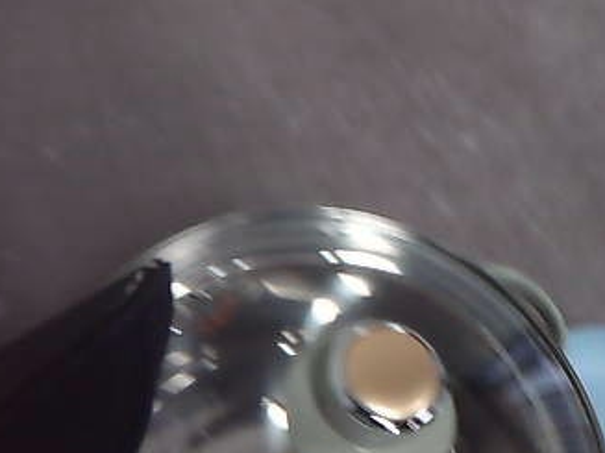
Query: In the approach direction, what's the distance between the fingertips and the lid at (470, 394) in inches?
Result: 9.0in
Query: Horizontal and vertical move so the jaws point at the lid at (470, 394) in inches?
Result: 1.3in right, 8.1in down
